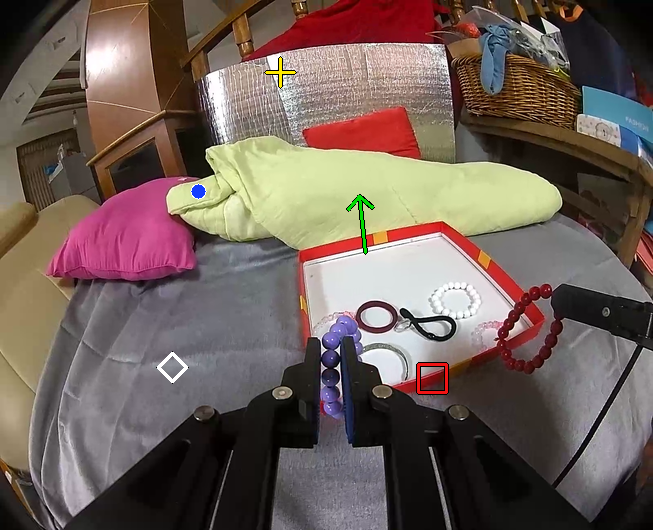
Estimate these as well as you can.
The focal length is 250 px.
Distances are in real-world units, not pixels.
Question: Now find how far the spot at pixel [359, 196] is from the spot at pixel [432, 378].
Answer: 31.2 centimetres

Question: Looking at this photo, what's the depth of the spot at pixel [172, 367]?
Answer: 28.0 centimetres

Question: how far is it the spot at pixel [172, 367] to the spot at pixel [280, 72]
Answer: 99.1 centimetres

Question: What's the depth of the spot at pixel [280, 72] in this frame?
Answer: 69.1 centimetres

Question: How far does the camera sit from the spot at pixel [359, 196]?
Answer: 40.6 centimetres

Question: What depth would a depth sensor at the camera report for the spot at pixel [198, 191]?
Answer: 41.7 centimetres

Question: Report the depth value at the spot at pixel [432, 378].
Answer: 20.0 centimetres

